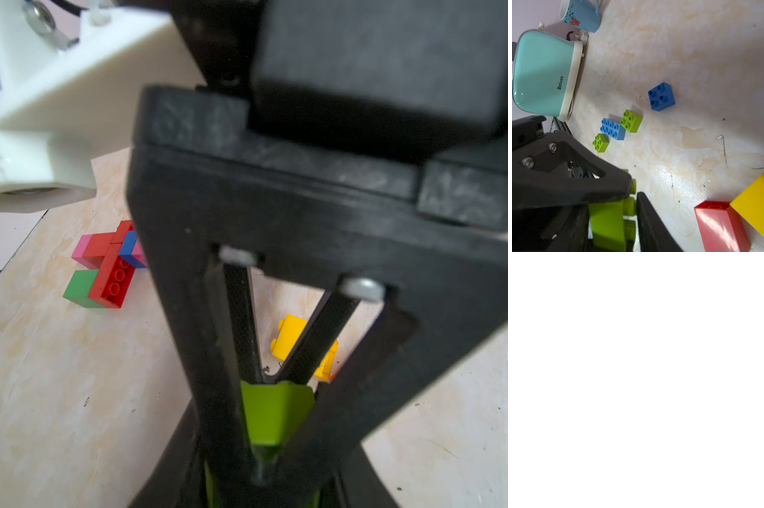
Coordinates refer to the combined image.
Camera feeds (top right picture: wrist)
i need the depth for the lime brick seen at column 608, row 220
approximately 7.8 centimeters
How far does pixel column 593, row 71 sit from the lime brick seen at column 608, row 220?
approximately 41.3 centimeters
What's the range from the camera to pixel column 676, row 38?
approximately 23.9 centimeters
